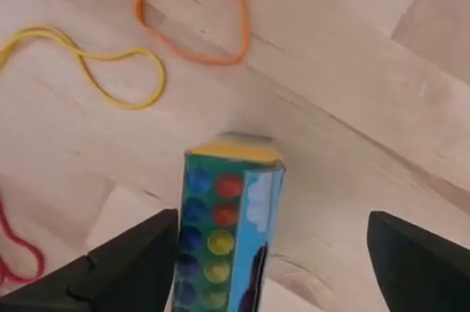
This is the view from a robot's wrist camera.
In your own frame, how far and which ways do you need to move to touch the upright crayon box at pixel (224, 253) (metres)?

0.016 m to the left; 0.007 m down; 0.005 m back.

